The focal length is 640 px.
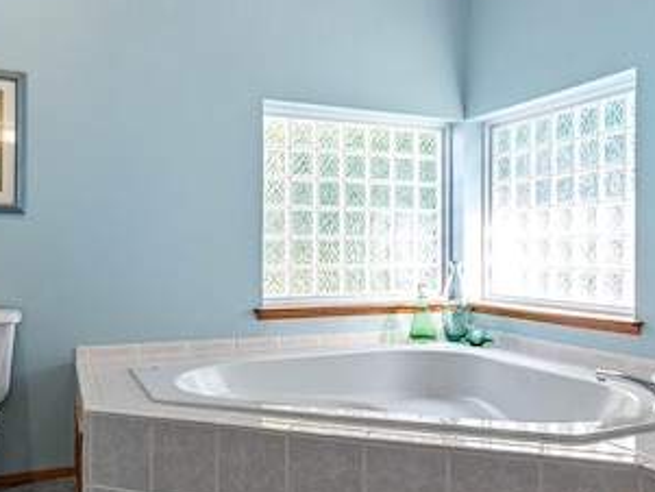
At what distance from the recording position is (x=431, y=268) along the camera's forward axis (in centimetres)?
339

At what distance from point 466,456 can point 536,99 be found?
74.9 inches

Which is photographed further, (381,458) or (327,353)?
(327,353)

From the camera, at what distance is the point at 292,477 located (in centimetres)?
166

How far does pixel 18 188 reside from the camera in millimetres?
2567

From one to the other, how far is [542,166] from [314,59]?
1197 mm

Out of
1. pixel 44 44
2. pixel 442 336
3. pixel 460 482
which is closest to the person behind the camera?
pixel 460 482

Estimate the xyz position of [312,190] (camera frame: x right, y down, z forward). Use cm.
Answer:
(-7, -27, 318)

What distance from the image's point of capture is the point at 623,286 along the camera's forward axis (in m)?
2.55

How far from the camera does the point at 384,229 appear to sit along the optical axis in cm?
333

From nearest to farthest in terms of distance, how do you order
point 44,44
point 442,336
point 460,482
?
point 460,482
point 44,44
point 442,336

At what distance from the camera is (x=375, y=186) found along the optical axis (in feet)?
10.9

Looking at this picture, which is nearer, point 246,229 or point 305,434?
point 305,434

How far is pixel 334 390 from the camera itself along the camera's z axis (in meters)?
2.80

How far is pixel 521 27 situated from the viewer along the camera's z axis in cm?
296

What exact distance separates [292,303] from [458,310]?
0.80m

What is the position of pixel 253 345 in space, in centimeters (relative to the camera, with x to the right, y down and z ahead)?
(-33, 45, 292)

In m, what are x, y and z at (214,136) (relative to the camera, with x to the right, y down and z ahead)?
(-0.49, -0.48, 2.87)

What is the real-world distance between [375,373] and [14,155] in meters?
1.73

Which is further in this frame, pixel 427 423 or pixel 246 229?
pixel 246 229

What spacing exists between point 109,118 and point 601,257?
2.13 m

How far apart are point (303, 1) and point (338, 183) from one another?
874mm

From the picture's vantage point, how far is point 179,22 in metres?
2.82
